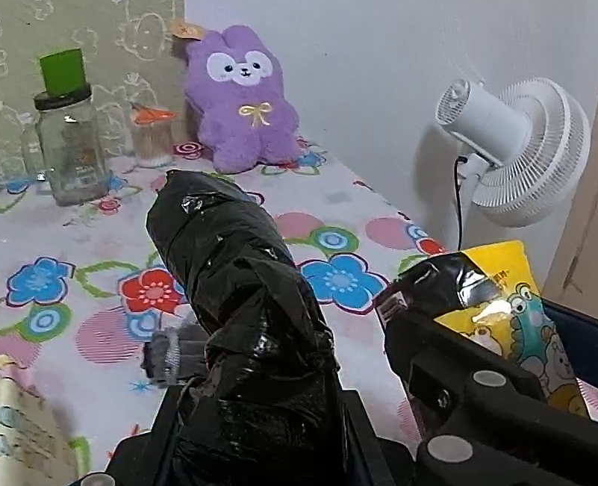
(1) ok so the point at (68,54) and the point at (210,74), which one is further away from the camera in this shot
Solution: The point at (210,74)
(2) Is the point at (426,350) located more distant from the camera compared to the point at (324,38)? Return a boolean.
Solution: False
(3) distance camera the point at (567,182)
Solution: 668 millimetres
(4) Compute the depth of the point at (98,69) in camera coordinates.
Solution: 588 millimetres
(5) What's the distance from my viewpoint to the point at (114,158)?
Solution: 652 millimetres
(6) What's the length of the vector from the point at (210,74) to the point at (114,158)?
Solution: 202 millimetres
